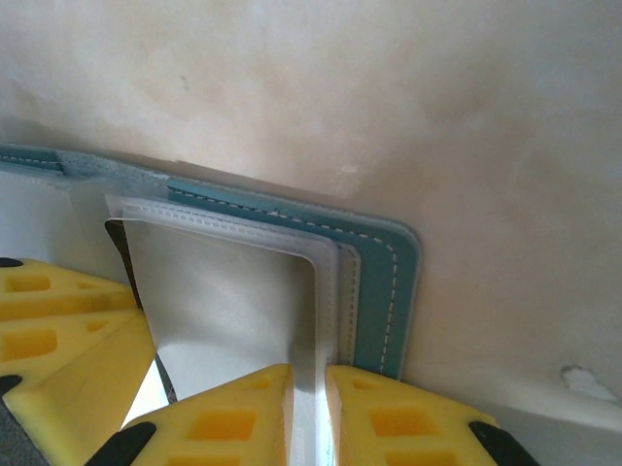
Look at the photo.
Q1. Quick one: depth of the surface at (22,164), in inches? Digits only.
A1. 4.3

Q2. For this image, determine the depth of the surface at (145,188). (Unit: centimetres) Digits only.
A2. 9.0

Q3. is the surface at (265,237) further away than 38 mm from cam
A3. Yes.

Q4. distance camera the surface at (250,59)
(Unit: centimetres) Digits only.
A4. 6.7

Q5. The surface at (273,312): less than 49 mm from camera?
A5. No.

